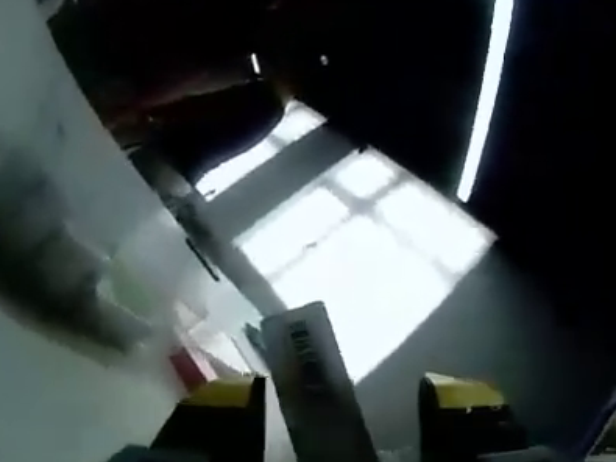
is the camera less than 3.1 feet away from the spot at (571, 339)
(A) Yes
(B) No
(B)
Can you tell me which is farther away, the spot at (105, 142) or the spot at (390, 358)?
(A) the spot at (390, 358)
(B) the spot at (105, 142)
(A)
Let me know the depth of the spot at (387, 428).
(A) 9.3 feet
(B) 3.4 feet
(C) 6.6 feet
(D) 4.7 feet
(C)
How far from the camera would you say the spot at (376, 228) is?
(A) 20.2 feet
(B) 9.9 feet
(B)
Compute the depth of the spot at (571, 369) in camera coordinates.
(A) 6.0 feet
(B) 2.9 feet
(A)
Find the distance between the spot at (476, 244) and the camera.
(A) 8.7 feet
(B) 1.3 feet
(C) 4.7 feet
(D) 2.5 feet
(A)
In three-dimensional space, how far apart are the spot at (105, 142) and the spot at (476, 244)?
(A) 16.1 feet
(B) 9.3 feet
(C) 28.0 feet
(D) 5.3 feet
(B)
